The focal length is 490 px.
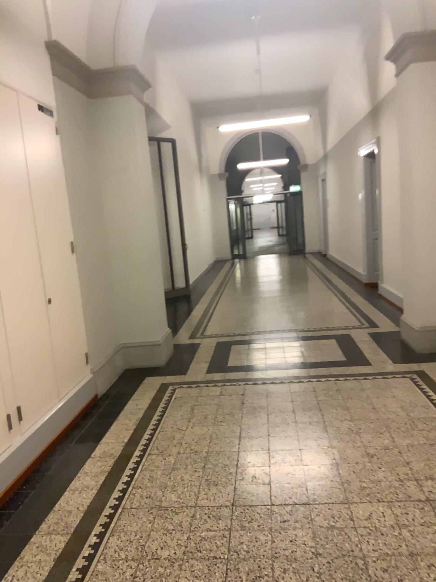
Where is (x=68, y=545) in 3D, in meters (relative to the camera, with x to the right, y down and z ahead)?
(-0.72, 1.26, 2.35)

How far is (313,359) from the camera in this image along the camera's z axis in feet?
16.0

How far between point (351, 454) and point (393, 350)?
216cm

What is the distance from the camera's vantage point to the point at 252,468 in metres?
2.92

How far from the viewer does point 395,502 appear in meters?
2.49

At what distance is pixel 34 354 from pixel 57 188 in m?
1.33

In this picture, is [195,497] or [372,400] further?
[372,400]

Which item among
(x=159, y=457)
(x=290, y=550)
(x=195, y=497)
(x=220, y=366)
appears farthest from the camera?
(x=220, y=366)

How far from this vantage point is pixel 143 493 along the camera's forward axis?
8.98 feet

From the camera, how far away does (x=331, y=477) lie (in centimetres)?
276

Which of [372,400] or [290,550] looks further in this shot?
[372,400]

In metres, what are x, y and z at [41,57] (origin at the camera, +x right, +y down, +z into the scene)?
(-1.32, -1.70, 3.63)

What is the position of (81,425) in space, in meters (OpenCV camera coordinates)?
(-1.04, 1.08, 3.74)

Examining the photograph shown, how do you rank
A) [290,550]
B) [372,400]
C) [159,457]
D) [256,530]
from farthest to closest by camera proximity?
[372,400], [159,457], [256,530], [290,550]

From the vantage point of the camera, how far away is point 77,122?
4.39 m

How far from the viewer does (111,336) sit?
4.97 metres

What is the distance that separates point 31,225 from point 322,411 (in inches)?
98.5

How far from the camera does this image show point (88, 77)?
4.64m

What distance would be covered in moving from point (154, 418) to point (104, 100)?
120 inches

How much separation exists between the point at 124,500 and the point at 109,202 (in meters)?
3.01

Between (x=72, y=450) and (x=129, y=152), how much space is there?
117 inches

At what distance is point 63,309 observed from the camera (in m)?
3.80

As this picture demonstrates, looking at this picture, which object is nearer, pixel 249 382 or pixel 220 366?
pixel 249 382
